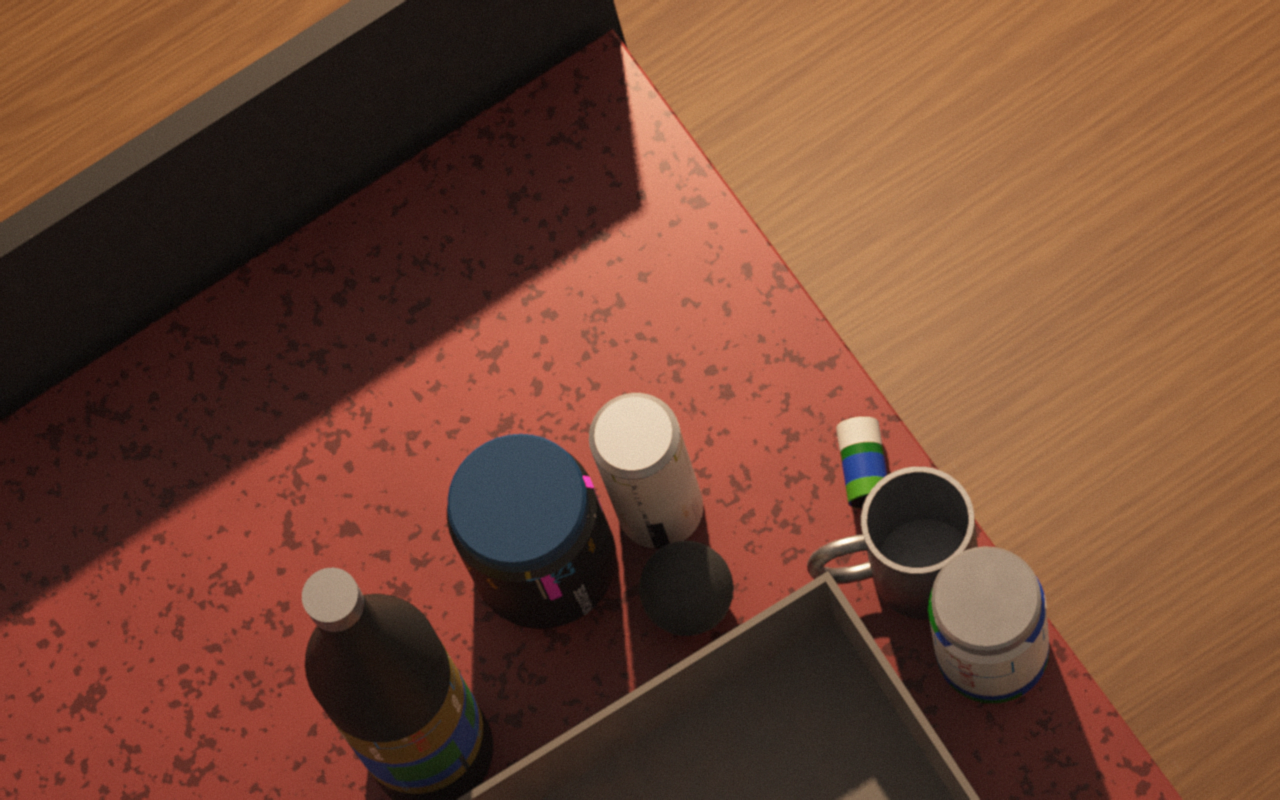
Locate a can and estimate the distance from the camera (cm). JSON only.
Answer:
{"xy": [646, 470], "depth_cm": 212.5}

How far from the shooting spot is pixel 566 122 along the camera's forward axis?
7.739 ft

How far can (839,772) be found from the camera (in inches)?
85.84

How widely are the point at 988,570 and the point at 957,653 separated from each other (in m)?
0.051

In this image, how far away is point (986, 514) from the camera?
298.0 cm

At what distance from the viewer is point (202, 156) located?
7.345 ft

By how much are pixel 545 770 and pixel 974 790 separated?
0.252m

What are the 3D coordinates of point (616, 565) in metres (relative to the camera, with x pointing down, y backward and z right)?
(0.101, -2.247, -0.014)

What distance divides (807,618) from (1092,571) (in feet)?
2.656

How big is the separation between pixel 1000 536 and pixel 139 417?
0.893m

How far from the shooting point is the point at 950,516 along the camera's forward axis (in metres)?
2.208

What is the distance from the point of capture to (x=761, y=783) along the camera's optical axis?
218.4 cm

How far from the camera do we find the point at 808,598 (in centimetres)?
215.7

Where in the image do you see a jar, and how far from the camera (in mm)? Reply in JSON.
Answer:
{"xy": [989, 625], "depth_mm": 2094}

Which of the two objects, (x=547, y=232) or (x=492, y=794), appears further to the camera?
(x=547, y=232)

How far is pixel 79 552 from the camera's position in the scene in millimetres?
2294

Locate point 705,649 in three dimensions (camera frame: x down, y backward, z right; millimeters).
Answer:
(145, -2142, 38)

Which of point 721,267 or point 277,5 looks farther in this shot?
point 277,5

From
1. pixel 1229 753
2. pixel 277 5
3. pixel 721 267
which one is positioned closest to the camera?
pixel 721 267
